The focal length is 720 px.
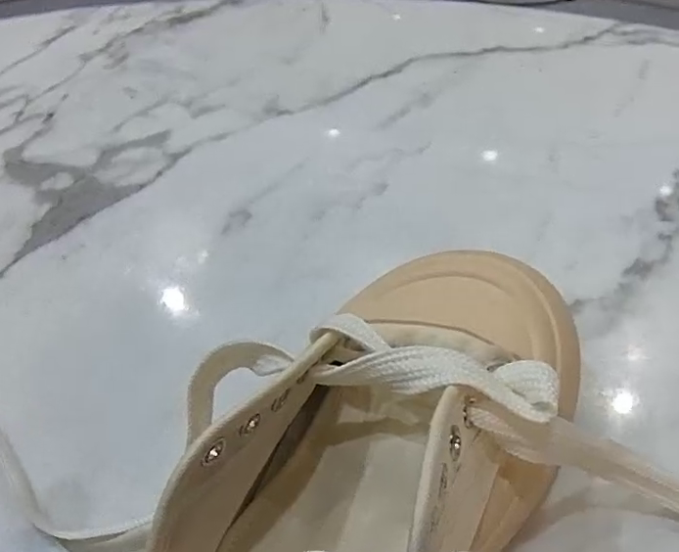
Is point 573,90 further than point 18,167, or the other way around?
point 18,167

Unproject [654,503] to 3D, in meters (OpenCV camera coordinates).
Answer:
(0.122, 0.085, 0.255)

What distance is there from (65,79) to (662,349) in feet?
1.713

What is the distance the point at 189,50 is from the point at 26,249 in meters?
0.229

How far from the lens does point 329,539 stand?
19.6 centimetres

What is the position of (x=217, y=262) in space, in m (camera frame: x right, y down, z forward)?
(-0.065, -0.008, 0.390)

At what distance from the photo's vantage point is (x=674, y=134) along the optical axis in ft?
1.334

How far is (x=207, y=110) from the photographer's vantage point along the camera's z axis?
503 mm

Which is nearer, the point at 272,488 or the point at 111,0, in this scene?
the point at 272,488

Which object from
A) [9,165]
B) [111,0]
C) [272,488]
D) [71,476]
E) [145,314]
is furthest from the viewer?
[111,0]

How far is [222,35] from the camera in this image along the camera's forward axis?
583mm

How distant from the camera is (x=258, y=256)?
0.386m

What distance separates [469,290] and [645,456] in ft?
0.329

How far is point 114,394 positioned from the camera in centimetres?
34.0

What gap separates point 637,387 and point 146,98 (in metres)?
0.407

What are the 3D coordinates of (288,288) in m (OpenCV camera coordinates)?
(-0.026, 0.006, 0.367)

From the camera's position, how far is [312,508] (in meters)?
0.203

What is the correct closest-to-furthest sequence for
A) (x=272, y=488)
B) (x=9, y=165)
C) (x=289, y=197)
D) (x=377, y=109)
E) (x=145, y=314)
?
(x=272, y=488)
(x=145, y=314)
(x=289, y=197)
(x=377, y=109)
(x=9, y=165)

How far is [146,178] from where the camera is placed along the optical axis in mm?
460

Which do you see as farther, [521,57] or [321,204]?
[521,57]

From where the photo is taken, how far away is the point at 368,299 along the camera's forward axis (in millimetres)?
277

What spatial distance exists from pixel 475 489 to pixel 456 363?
0.035 m

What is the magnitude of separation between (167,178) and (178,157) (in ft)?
0.074
